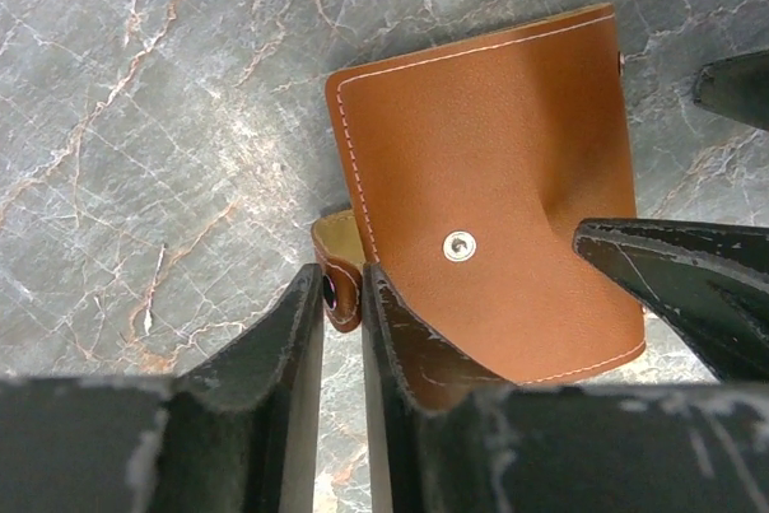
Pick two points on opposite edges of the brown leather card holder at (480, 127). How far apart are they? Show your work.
True size ~ 8.8 cm
Edge pixels: (320, 220), (632, 188)
Size in the image = sqrt((632 - 320)**2 + (220 - 188)**2) = 314 px
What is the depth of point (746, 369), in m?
0.114
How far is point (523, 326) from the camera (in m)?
0.158
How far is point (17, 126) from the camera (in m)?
0.167
